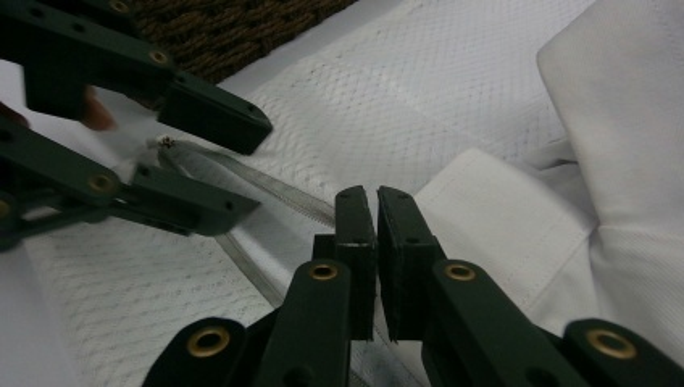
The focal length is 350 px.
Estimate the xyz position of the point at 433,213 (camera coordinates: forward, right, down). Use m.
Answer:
(0.119, 0.031, 0.007)

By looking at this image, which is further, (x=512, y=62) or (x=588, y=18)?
(x=512, y=62)

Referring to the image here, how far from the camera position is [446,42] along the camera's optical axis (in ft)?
0.803

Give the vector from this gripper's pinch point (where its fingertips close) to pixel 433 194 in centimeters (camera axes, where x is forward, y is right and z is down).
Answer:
(1.3, 2.4, -0.6)

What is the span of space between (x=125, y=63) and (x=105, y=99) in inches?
4.65

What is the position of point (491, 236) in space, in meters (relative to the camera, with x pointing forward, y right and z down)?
(0.113, 0.048, 0.014)

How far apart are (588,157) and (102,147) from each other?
23.3 cm

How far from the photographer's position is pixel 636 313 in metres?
0.109

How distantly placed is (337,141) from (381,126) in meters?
0.026

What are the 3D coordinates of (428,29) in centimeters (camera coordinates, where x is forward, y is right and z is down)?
(25.5, 6.3, -11.9)

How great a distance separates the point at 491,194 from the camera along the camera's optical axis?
122mm

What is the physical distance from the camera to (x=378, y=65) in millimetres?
230

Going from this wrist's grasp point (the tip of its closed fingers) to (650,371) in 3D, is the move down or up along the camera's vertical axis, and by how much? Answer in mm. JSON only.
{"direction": "down", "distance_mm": 18}

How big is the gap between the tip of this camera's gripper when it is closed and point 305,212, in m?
0.055

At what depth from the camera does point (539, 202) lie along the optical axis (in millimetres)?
123

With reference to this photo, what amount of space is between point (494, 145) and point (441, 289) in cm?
14.1

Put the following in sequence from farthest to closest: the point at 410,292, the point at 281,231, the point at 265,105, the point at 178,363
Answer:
the point at 265,105, the point at 281,231, the point at 410,292, the point at 178,363

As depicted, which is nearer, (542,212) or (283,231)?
(542,212)

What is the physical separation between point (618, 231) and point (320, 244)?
102 millimetres

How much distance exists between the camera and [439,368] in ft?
0.216

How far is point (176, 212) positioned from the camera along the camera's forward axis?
0.122 metres

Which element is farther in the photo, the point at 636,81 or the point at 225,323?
the point at 636,81

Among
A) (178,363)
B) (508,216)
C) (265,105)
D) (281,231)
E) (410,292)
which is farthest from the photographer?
(265,105)

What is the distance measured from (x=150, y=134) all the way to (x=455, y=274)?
7.54 inches

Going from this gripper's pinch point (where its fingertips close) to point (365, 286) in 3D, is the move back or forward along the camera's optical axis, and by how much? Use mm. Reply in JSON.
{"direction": "back", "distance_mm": 36}

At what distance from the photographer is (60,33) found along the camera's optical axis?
0.373ft

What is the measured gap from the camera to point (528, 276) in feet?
0.348
